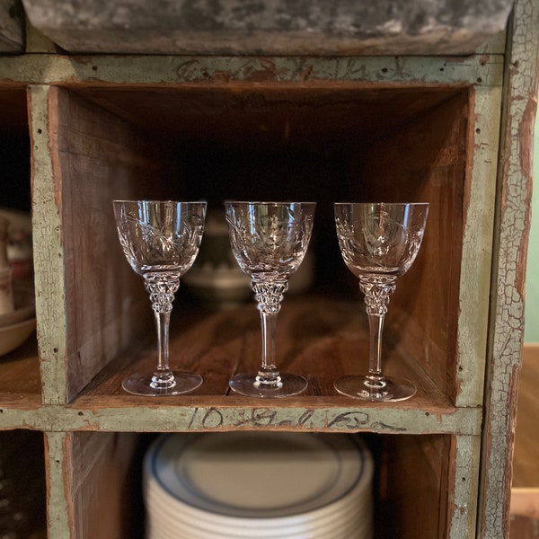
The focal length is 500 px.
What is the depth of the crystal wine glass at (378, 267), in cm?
54.8
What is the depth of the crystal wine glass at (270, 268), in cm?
55.8
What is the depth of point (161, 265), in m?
0.559
